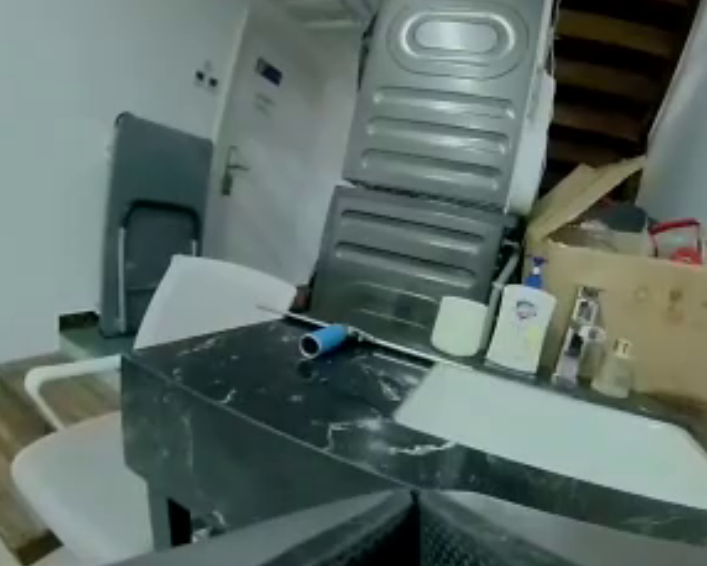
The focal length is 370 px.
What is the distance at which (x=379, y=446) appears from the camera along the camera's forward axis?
1.012 feet

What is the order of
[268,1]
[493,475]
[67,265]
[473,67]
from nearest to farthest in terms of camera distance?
1. [493,475]
2. [473,67]
3. [67,265]
4. [268,1]

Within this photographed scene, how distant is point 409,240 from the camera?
102.8 centimetres

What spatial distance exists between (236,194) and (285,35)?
1351 millimetres

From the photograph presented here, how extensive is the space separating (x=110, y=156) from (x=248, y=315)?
1.434 metres

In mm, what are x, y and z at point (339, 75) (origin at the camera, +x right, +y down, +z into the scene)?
(-161, -1893, 3227)

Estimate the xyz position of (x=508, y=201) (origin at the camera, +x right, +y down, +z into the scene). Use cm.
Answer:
(40.2, -22.2, 92.4)

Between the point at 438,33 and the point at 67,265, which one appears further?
the point at 67,265

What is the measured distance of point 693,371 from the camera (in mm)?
524

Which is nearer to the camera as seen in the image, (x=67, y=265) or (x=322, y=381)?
(x=322, y=381)

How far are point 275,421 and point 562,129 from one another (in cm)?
263.9

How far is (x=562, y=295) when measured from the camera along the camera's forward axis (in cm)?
63.6

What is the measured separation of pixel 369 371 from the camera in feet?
1.600

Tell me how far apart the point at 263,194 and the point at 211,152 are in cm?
80.7

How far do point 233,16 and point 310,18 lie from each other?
0.813m

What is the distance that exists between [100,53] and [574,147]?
2.844 metres

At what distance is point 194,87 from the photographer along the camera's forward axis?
7.153 feet

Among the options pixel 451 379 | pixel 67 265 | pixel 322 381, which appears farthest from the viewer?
pixel 67 265

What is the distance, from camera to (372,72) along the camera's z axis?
1.034m

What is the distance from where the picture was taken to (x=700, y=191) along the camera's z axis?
50.70 inches

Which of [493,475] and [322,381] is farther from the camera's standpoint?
[322,381]

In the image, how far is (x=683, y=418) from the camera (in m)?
0.488

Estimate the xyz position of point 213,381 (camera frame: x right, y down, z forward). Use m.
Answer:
(-0.147, 0.100, 0.375)
